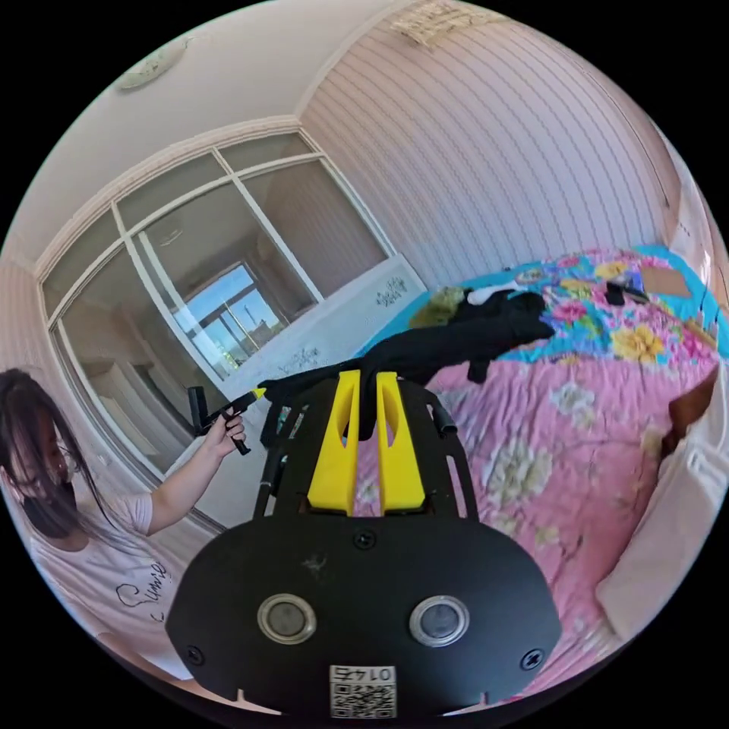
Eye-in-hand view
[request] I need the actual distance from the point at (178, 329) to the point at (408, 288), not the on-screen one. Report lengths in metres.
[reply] 2.062 m.
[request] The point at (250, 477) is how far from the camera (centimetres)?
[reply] 147.5 cm.
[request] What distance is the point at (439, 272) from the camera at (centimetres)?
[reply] 198.8 cm.
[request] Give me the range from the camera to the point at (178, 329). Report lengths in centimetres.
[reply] 110.2 cm.
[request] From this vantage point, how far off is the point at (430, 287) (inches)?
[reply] 85.5 in.
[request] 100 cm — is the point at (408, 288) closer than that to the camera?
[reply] No.
